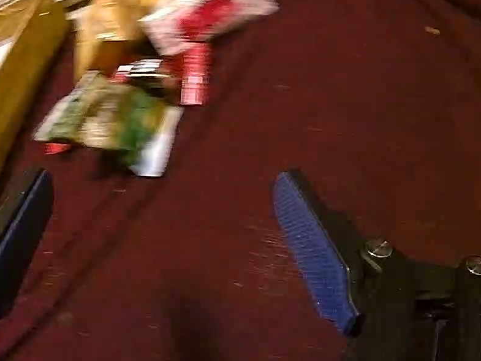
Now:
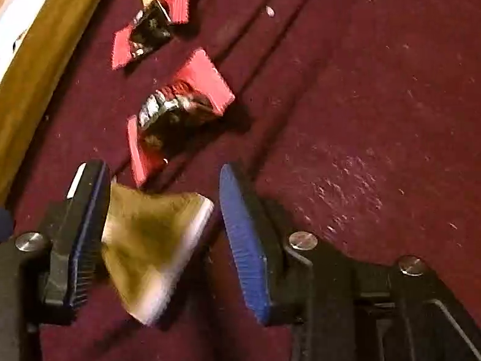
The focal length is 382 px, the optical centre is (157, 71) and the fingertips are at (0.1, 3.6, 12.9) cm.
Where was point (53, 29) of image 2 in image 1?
out of view
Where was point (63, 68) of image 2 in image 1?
[8, 154]
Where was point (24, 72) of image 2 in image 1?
out of view
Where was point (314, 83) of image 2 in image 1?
[239, 165]
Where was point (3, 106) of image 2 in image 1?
out of view
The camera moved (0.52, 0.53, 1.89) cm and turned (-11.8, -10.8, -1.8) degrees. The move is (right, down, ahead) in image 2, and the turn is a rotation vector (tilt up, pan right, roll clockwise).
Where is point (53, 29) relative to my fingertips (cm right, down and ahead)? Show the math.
In image 1: out of view, so can't triangulate
Depth by eye: about 26.3 cm
Right of the camera: about -7.4 cm
Down from the camera: about -3.0 cm
Offset = (right, down, depth) - fingertips = (-7.4, -3.0, 26.3) - (0.1, 3.6, 12.9) = (-7.5, -6.6, 13.4) cm
Between the fingers? no
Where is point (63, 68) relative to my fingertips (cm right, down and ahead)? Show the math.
In image 1: (8, 154)
Lens distortion: too large to triangulate
Depth by eye: about 27.0 cm
Right of the camera: about -6.8 cm
Down from the camera: about -0.2 cm
Offset = (right, down, depth) - fingertips = (-6.8, -0.2, 27.0) - (0.1, 3.6, 12.9) = (-6.9, -3.8, 14.1) cm
Between the fingers? no
